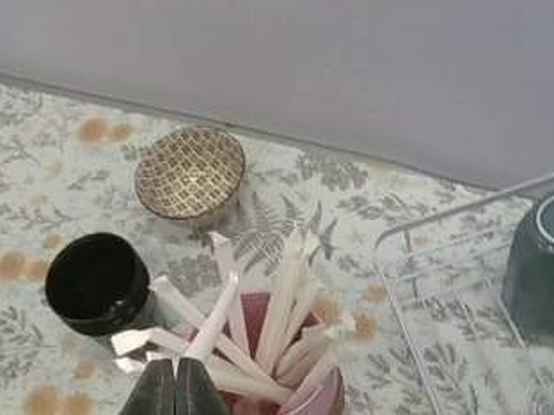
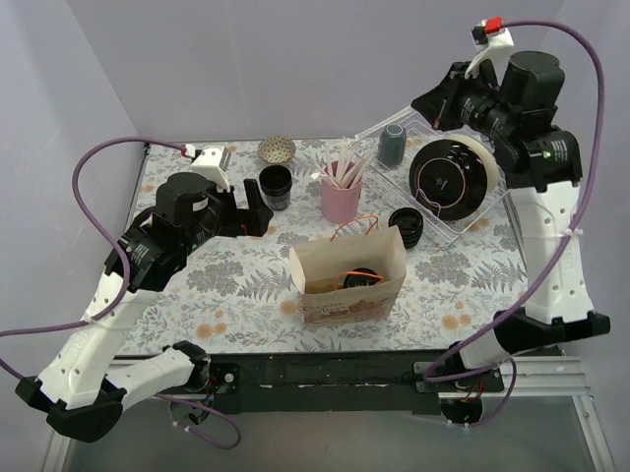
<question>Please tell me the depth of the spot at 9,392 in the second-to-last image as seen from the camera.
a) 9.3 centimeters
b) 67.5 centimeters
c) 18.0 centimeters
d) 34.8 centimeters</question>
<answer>b)</answer>
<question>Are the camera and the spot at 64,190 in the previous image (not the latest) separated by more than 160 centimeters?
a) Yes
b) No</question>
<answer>b)</answer>
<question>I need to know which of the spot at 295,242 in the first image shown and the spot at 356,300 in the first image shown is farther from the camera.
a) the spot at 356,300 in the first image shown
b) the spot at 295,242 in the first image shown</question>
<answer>a)</answer>
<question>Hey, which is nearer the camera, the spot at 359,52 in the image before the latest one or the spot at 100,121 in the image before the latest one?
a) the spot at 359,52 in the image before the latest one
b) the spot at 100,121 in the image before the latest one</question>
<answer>a)</answer>
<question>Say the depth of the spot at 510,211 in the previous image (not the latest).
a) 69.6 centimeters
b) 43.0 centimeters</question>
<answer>a)</answer>
